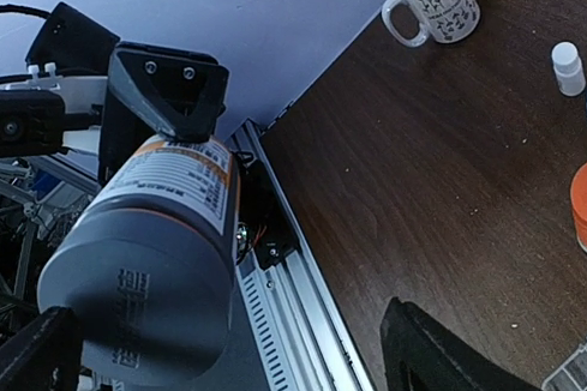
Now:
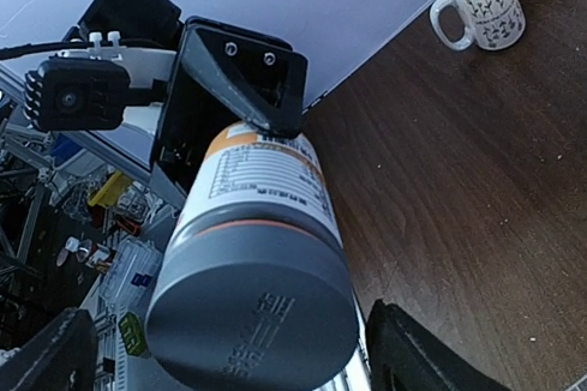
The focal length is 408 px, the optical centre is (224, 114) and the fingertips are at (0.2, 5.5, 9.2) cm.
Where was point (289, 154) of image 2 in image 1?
[189, 155]
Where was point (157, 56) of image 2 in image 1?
[93, 83]
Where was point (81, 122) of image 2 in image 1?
[23, 148]
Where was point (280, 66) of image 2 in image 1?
[199, 79]
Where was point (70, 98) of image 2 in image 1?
[11, 127]
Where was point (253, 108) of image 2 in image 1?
[162, 118]
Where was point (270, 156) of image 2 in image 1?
[167, 158]
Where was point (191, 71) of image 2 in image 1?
[115, 92]
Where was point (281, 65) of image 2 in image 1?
[200, 78]
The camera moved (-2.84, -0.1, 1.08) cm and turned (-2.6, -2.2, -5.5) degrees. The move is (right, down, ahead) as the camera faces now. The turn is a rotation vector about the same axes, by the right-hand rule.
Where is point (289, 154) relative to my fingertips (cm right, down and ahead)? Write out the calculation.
Match in image 1: (189, 155)
Lens distortion: small
Without the rotation = (189, 155) rotated by (2.6, 2.2, 5.5) degrees = (202, 134)
Disparity in x = 202 - 289 = -87 px
Pixels from centre = 202 - 224 = -22 px
Depth = (focal length * move right - pixels from centre * move ahead) / disparity = (408 * (-2.84) - (-22) * 1.08) / (-87) = (-1158.72 - (-23.76)) / (-87) = -1134.96 / (-87) = 13.0 cm
Right of the camera = (x - centre x) * depth / focal length = (289 - 224) * 13.0 / 408 = 2.1 cm
Down from the camera = (y - centre y) * depth / focal length = (154 - 114) * 13.0 / 408 = 1.3 cm
From the fingertips = (right, down, depth) - fingertips = (2.1, 1.3, 13.0) - (0.2, 5.5, 9.2) = (1.9, -4.2, 3.8) cm
Would closing now pinch that exact spot? no
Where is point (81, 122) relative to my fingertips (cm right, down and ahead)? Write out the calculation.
Match in image 1: (23, 148)
Lens distortion: too large to triangulate
Estimated depth: about 20.2 cm
Right of the camera: about -7.4 cm
Down from the camera: about 0.4 cm
From the fingertips = (right, down, depth) - fingertips = (-7.4, 0.4, 20.2) - (0.2, 5.5, 9.2) = (-7.6, -5.1, 11.0) cm
Would closing now pinch that exact spot? no
